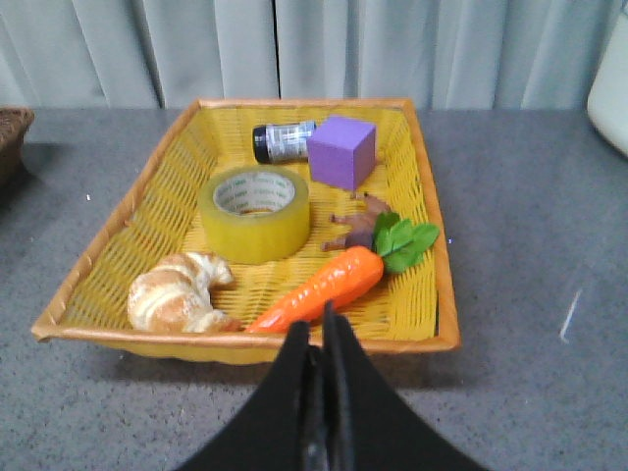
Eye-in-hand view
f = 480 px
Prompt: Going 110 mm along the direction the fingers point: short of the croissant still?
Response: Yes

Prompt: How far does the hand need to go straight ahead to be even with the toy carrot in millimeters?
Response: 252 mm

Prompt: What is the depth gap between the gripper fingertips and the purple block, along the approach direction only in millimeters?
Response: 421 mm

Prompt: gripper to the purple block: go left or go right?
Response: Right

